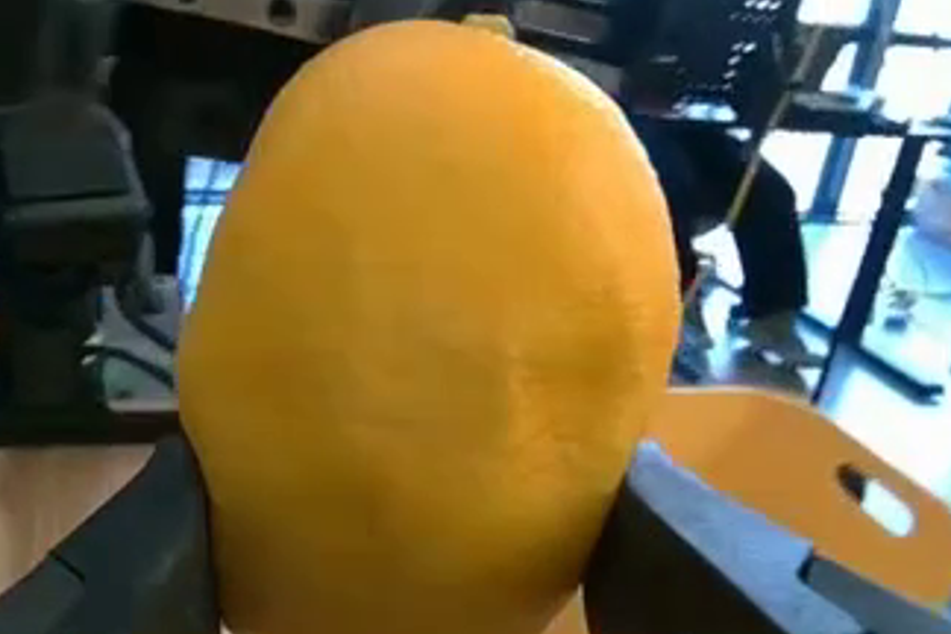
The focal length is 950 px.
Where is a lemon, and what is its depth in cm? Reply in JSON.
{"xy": [432, 374], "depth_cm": 8.3}
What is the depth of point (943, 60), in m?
4.037
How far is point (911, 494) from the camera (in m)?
0.405
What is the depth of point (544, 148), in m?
0.085
